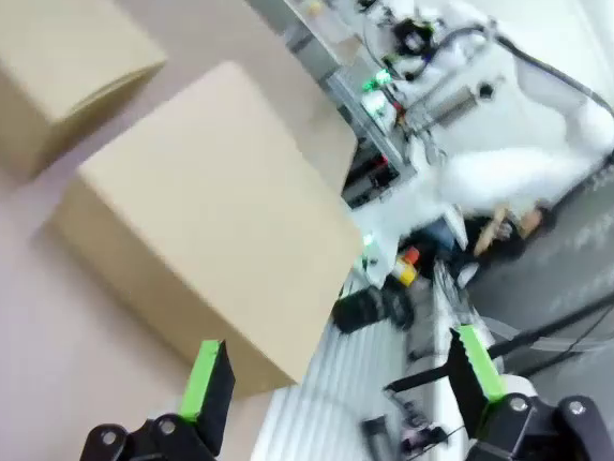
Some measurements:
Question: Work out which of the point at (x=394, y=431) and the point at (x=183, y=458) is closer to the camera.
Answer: The point at (x=183, y=458)

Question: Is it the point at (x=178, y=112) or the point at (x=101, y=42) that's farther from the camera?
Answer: The point at (x=178, y=112)

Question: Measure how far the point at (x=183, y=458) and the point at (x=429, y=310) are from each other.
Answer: 1104 millimeters

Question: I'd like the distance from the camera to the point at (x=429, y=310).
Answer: 1097 millimeters

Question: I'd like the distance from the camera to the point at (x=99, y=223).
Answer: 268 millimeters

